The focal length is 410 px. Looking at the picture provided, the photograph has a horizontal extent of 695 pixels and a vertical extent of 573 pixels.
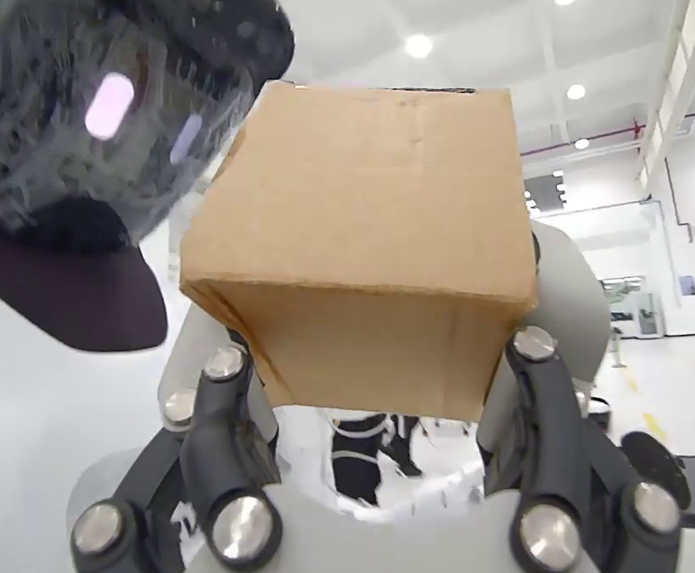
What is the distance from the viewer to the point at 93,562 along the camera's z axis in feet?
0.233

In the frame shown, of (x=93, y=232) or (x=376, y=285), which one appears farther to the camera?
(x=93, y=232)

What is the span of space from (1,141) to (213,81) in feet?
0.383

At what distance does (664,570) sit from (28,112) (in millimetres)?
308

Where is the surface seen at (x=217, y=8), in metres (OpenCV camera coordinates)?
(-0.079, -0.165, 0.243)

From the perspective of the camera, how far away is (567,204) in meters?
6.584

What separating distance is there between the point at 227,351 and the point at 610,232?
739.4 centimetres

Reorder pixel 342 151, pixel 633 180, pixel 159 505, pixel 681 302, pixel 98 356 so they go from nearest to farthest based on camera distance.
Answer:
pixel 159 505
pixel 342 151
pixel 98 356
pixel 681 302
pixel 633 180

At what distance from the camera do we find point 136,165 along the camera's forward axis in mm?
267

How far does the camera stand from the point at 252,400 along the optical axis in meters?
0.093

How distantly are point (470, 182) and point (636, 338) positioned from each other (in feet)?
23.620

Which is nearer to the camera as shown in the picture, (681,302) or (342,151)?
(342,151)

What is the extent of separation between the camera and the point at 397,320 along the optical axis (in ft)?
0.304

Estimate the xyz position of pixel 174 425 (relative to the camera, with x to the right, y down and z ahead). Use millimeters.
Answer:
(-35, 28, 91)

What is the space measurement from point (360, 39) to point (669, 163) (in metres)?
5.266

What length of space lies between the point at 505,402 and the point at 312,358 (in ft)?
0.164

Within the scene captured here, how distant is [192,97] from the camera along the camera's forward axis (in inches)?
10.39

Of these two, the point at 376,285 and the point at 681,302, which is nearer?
the point at 376,285

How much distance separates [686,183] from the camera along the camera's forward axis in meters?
5.544

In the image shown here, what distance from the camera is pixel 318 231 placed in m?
0.093

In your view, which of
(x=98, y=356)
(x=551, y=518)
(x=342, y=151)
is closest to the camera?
(x=551, y=518)

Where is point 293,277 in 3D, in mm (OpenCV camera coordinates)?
(-12, -1, 90)

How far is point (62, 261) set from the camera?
29.3cm
